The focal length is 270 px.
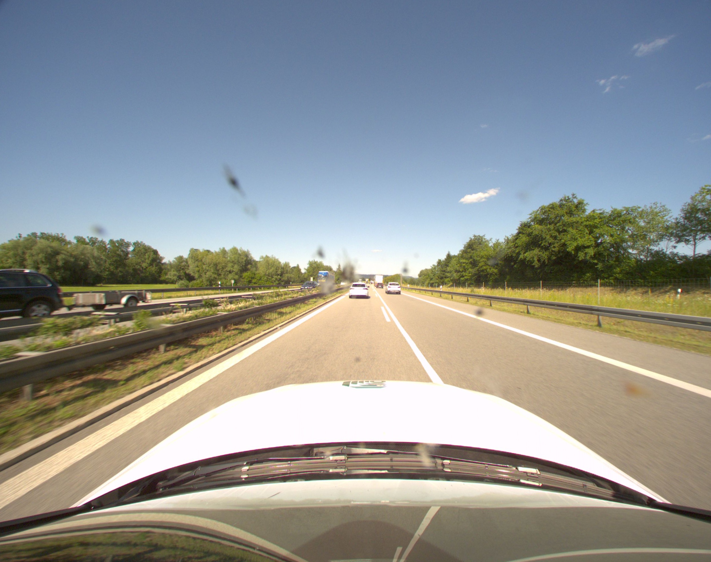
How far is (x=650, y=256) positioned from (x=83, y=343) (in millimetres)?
48257

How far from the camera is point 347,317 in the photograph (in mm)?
11495

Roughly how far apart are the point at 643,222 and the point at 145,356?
46540 mm

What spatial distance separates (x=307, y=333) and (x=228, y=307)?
289 cm

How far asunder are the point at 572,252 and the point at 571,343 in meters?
45.4

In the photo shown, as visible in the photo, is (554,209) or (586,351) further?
(554,209)

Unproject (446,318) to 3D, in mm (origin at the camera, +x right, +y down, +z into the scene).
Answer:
(3470, 1569, 10765)

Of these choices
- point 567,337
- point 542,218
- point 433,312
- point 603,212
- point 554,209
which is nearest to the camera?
point 567,337

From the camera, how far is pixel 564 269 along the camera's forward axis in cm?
4382

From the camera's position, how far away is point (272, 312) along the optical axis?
10988mm

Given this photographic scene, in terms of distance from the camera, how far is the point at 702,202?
27.6 metres

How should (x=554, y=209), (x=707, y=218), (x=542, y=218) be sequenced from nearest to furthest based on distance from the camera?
1. (x=707, y=218)
2. (x=554, y=209)
3. (x=542, y=218)

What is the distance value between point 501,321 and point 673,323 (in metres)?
4.29

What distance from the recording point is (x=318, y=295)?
18536 millimetres

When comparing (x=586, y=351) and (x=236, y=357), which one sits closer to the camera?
(x=236, y=357)

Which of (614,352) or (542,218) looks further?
(542,218)

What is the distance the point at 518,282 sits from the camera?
190 ft

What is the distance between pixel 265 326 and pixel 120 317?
3668 mm

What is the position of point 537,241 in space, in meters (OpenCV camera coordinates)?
(33.30, -7.01, 50.03)

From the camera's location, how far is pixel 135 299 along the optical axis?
1288cm

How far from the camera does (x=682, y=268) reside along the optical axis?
1133 inches

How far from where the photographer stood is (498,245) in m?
74.7

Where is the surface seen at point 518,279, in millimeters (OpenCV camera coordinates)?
(34490, 94, 57970)
